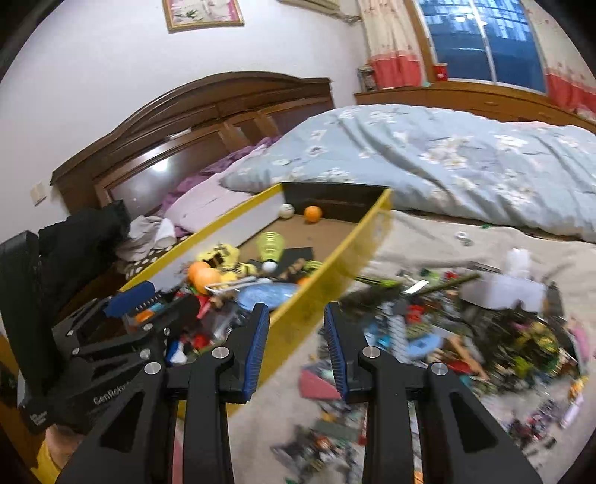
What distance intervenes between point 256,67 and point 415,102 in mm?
1487

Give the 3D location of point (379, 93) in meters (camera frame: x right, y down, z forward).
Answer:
(0.833, -1.610, 1.832)

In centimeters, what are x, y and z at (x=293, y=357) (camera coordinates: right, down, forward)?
(-0.5, 13.8, 27.2)

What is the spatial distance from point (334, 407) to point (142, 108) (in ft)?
4.350

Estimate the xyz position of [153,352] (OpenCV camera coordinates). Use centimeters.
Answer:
(-8.0, 5.6, 9.9)

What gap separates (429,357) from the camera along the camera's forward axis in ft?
0.674

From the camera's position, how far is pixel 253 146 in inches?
45.82

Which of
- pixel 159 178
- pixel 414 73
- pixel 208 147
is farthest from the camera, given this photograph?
pixel 414 73

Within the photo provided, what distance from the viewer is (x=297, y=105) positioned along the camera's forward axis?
1412 millimetres

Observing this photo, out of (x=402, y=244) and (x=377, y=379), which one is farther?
(x=402, y=244)

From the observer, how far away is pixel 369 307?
282 millimetres

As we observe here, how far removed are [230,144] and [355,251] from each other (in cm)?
104.3

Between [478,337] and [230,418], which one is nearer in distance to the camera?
[478,337]

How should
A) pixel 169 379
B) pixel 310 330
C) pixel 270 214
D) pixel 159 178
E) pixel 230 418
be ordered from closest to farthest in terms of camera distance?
pixel 169 379 < pixel 230 418 < pixel 310 330 < pixel 270 214 < pixel 159 178

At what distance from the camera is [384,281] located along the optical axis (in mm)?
338

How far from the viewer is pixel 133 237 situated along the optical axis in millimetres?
679

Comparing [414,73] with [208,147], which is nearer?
[208,147]

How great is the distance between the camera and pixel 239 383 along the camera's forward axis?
0.065 metres

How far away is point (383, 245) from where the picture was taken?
0.428m

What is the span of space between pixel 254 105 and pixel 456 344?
5.017 feet

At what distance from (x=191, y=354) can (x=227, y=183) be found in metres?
0.739

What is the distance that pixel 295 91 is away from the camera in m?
1.414

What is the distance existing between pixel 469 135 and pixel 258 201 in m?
0.628
